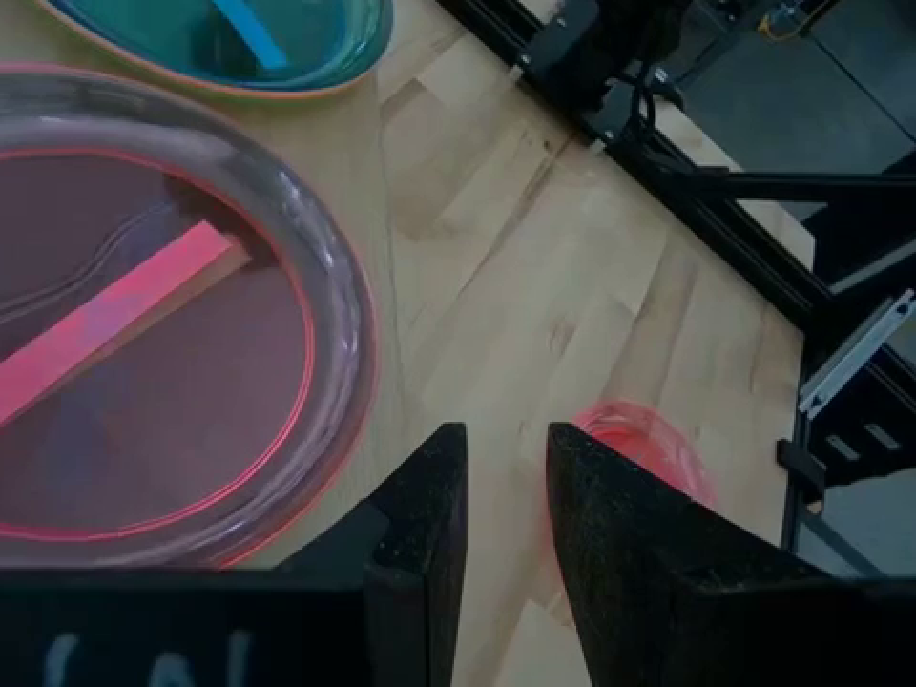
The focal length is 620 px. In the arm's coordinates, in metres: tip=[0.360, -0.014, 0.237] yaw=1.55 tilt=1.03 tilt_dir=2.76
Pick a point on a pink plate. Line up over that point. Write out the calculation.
Pink plate: pixel (83, 458)
Going straight down, the gripper lands at: (337, 565)
Gap right in the picture ≈ -0.070 m
Gap up in the picture ≈ 0.018 m
Picture right, in the arm's axes = (cos(yaw), sin(yaw)) = (cos(1.55), sin(1.55)) = (0.021, 1.000)
Picture up, in the arm's axes = (-sin(yaw), cos(yaw)) = (-1.000, 0.021)
Move = gap right × picture right + gap up × picture up = -0.070 × (0.021, 1.000) + 0.018 × (-1.000, 0.021) = (-0.019, -0.070) m
Target = tip + move = (0.360, -0.014) + (-0.019, -0.070) = (0.341, -0.084) m
Distance to move = √((-0.019)² + (-0.070)²) = 0.073 m
Already lined up (within 0.02 m)? 0.073 ≥ 0.02, so no
